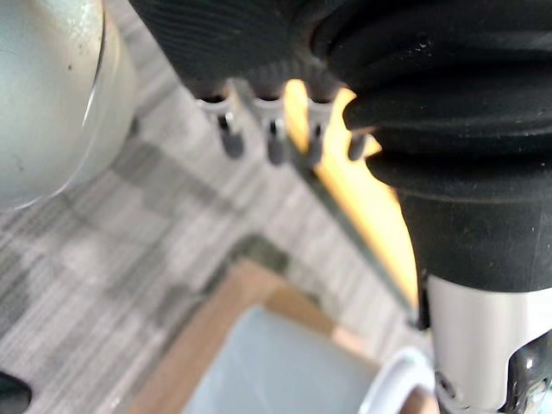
Camera distance of the spot at pixel (92, 213)?
17 in.
Camera distance of the spot at pixel (366, 317)?
37 in.
Camera distance of the spot at pixel (3, 253)?
15 in.
Camera distance of the spot at pixel (367, 379)?
10 in.
